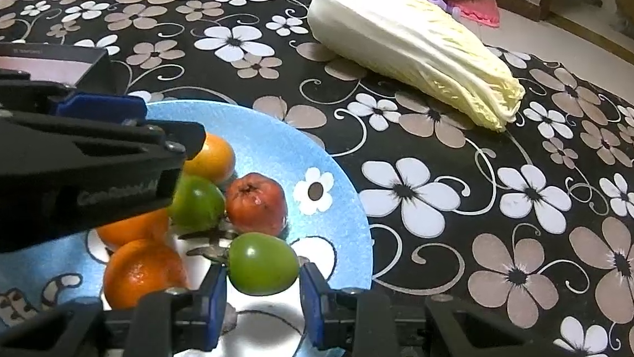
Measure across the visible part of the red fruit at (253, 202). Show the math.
Actual size ~ 3.1 cm
Opposite edges: (226, 200), (286, 206)
Size in pixels = sqrt((286 - 226)**2 + (206 - 200)**2) = 60 px
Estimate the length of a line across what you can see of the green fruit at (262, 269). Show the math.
Actual size ~ 2.2 cm
Opposite edges: (260, 233), (265, 295)
Size in pixels = sqrt((265 - 260)**2 + (295 - 233)**2) = 62 px
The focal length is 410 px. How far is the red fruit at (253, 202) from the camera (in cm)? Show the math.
Distance from the camera = focal length * actual size / size in pixels = 410 * 3.1 / 60 = 21.2 cm
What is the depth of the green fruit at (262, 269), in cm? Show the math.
Distance from the camera = focal length * actual size / size in pixels = 410 * 2.2 / 62 = 14.5 cm
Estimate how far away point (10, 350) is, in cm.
5.9
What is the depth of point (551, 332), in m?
0.192
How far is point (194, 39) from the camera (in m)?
0.388
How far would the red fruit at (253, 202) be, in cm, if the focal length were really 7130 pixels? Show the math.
Distance from the camera = focal length * actual size / size in pixels = 7130 * 3.1 / 60 = 368.4 cm
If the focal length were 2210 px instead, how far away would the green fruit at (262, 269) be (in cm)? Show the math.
Distance from the camera = focal length * actual size / size in pixels = 2210 * 2.2 / 62 = 78.4 cm
